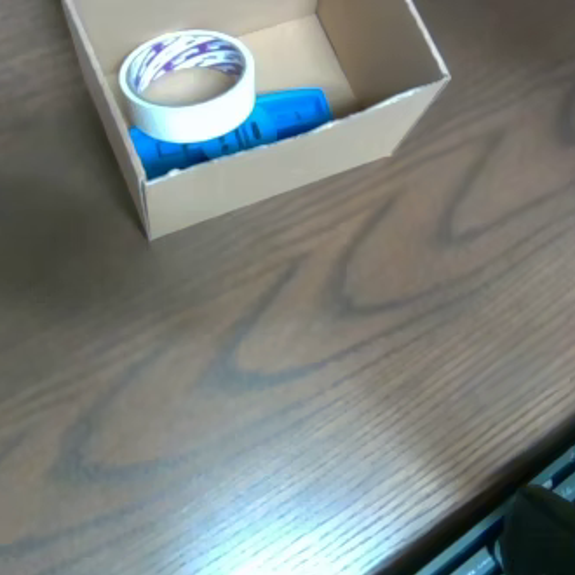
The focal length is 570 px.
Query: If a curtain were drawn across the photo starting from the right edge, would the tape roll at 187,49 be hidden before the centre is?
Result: No.
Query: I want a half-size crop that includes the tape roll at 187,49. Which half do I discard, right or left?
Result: Right.
